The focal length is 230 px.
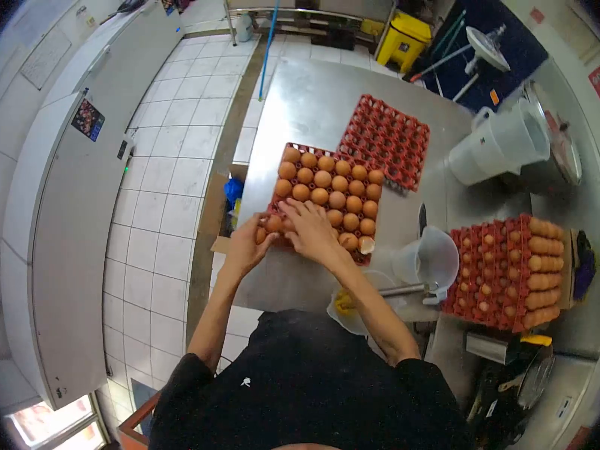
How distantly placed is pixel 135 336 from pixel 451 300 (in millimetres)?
1992

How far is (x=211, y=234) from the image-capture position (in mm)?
1245

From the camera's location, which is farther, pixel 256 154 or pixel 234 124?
pixel 234 124

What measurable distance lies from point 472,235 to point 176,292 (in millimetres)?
1642

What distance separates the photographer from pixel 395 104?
1.694m

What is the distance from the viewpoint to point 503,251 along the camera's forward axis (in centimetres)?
41.8

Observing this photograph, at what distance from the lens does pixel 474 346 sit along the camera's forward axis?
1.796 ft

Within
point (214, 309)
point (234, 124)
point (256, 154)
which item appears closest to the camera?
point (214, 309)

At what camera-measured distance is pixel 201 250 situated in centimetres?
128.8

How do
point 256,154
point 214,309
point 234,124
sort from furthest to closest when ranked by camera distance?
point 234,124
point 256,154
point 214,309

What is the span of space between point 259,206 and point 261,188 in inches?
2.20

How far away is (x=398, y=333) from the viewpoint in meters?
0.341

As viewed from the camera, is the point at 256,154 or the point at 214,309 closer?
the point at 214,309

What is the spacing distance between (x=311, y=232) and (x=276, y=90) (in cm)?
61.2

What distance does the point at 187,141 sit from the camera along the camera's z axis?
1.497 meters

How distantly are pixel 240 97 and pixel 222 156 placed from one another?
562 mm

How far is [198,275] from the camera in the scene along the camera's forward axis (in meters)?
1.294

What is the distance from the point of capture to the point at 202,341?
363 millimetres

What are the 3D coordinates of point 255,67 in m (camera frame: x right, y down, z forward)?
(-0.405, -1.428, 1.722)

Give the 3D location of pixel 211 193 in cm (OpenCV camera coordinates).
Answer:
(-53.2, -18.8, 130.6)

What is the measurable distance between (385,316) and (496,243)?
395mm

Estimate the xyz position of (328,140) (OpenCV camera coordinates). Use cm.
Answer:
(9.6, -28.2, 73.3)
